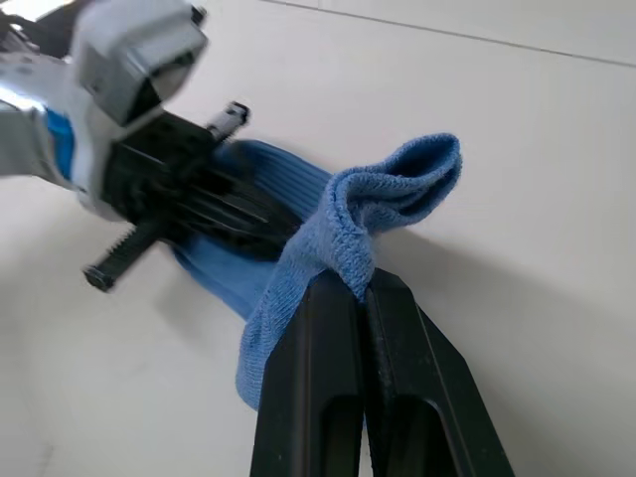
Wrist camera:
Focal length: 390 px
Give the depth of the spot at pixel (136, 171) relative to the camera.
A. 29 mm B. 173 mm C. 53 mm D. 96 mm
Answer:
B
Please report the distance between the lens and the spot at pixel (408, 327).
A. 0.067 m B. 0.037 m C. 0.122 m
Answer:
A
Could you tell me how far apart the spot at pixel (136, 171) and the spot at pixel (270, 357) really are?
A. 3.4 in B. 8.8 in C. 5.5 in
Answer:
C
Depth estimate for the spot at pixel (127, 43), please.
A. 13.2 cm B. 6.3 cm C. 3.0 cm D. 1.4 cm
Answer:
A
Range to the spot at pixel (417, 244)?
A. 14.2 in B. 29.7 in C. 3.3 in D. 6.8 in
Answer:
D
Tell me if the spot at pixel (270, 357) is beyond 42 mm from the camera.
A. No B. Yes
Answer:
B
